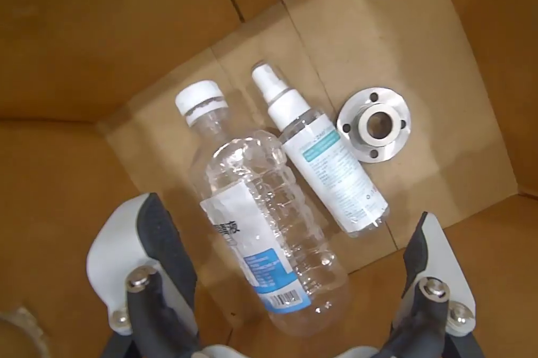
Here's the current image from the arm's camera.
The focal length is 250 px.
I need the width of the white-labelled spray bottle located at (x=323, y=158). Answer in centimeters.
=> About 3.9 centimeters.
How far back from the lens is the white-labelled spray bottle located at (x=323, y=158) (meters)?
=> About 0.175 meters.
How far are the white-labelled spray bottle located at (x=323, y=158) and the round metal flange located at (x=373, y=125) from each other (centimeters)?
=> About 5.6 centimeters.
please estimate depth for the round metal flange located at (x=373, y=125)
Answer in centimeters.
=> About 19.7 centimeters.
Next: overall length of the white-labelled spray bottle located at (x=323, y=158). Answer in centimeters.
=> About 14.6 centimeters.
